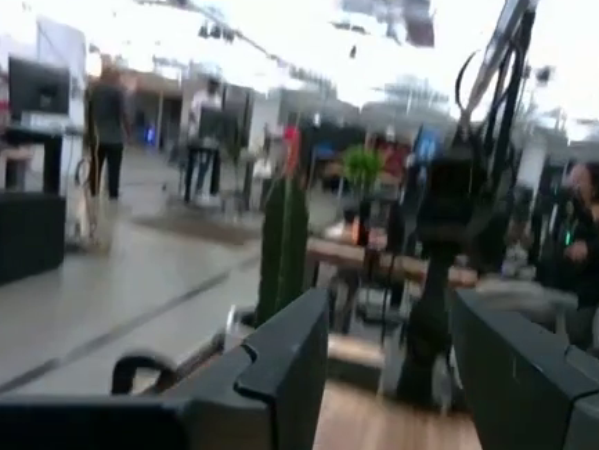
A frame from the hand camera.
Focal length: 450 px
(1) What's the range from the camera to the surface at (26,21)?
Solution: Approximately 14.6 ft.
(2) Next: the surface at (580,92) or the surface at (165,3), which is closer to the camera?
Solution: I'd say the surface at (580,92).
(3) Distance between the surface at (26,21) and the surface at (107,266) please
Solution: The distance is about 8.0 ft.
(4) Give me the difference in range between the surface at (259,61) and the surface at (107,266), the first being farther.
Solution: 5.6 ft.
(5) Compute the depth of the surface at (194,47) in camera coordinates.
Solution: 19.1 ft, roughly.
(6) the surface at (234,24) further than 29 ft from cam
(Y/N)
Solution: N.
(7) If you stretched a string from the surface at (580,92) straight to the surface at (165,3), how long would it be?
Solution: approx 15.8 ft
(8) I'd like to know the distance between the surface at (234,24) and the surface at (259,61).
Solution: Looks like 1.8 ft.
